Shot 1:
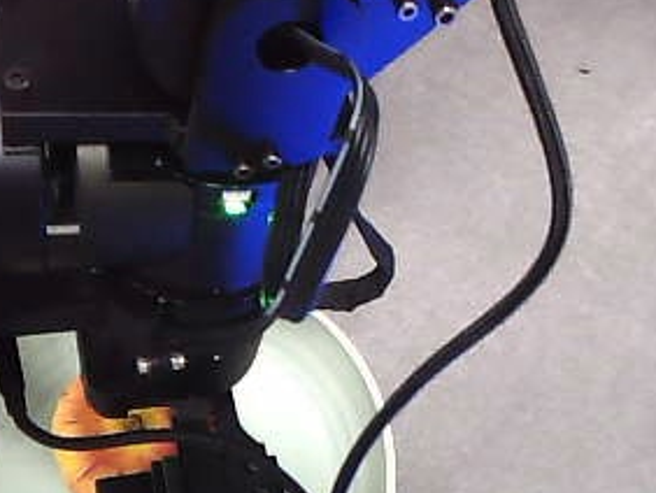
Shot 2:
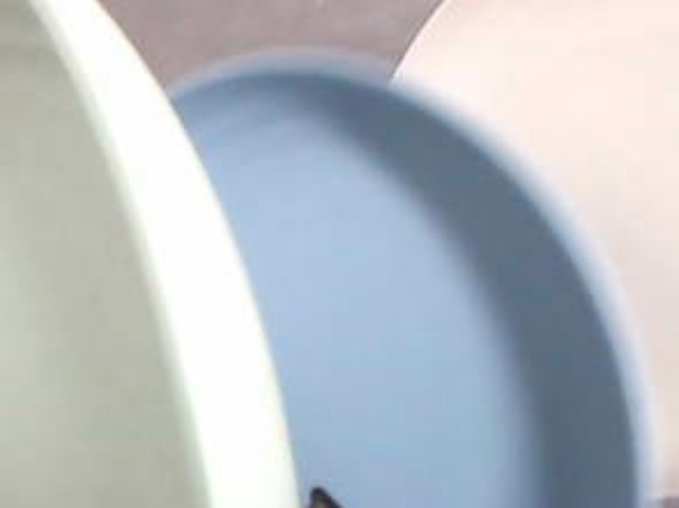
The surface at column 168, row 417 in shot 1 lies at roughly 0.334 meters from the camera.
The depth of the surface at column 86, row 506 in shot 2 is 0.166 meters.
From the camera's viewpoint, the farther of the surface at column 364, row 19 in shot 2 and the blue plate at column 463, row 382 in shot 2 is the surface at column 364, row 19 in shot 2.
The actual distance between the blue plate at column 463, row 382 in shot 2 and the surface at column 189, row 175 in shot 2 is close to 0.165 meters.
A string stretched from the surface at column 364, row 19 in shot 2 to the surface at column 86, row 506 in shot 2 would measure 0.446 meters.
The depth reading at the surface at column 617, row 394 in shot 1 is 0.436 meters.
